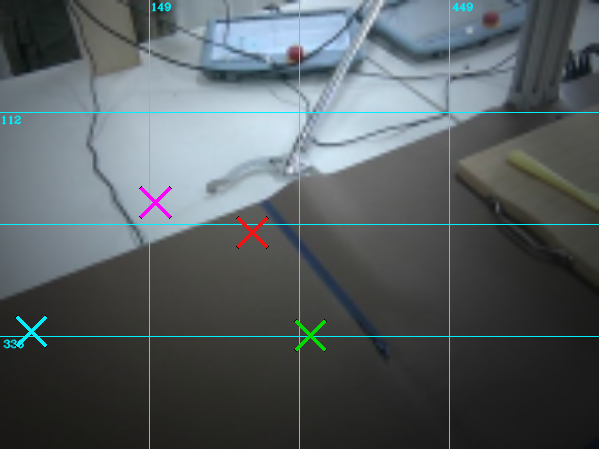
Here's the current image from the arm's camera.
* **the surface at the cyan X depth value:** 23.0 in.
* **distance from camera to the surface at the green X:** 22.3 in.
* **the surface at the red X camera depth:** 26.5 in.
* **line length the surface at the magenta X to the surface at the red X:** 10.6 in.
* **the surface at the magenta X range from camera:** 35.1 in.
